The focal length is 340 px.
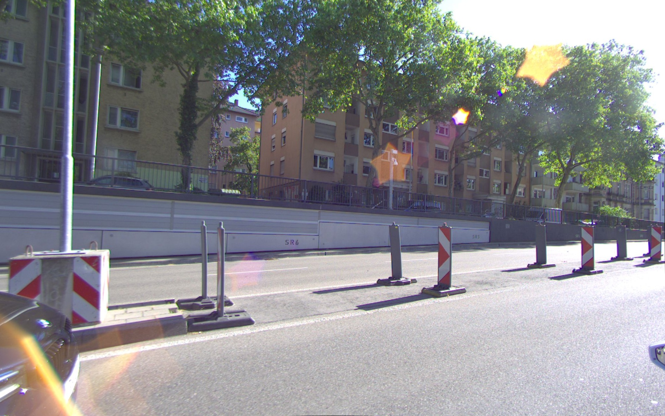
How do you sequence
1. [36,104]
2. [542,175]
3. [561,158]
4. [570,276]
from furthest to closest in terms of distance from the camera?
[542,175] > [561,158] > [36,104] > [570,276]

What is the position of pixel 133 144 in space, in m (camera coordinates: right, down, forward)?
(-13.86, -4.39, 23.45)

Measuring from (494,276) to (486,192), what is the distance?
34.3 m

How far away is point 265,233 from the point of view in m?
14.0

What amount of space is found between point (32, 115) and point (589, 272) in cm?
2830

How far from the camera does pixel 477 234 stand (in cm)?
2082

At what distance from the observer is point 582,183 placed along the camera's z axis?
51497 millimetres

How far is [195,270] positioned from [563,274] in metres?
9.36

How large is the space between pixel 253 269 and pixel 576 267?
343 inches

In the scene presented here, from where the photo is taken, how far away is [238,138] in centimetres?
5942

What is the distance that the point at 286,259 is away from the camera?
38.8 ft

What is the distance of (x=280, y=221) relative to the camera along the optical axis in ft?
46.9

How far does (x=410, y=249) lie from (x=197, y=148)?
17.9m

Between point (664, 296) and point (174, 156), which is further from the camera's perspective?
point (174, 156)

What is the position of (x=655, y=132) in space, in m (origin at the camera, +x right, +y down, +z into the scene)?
(34.24, -8.01, 36.47)

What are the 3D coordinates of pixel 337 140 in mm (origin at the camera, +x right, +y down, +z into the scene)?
(181, -6232, 31561)

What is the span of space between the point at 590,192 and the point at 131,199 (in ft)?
203

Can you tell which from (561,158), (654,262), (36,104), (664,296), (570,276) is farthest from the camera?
(561,158)

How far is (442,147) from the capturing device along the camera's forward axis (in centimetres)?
3852

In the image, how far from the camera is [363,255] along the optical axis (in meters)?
13.3

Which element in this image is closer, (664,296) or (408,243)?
(664,296)

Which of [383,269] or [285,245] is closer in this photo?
[383,269]

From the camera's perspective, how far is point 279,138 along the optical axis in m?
34.8
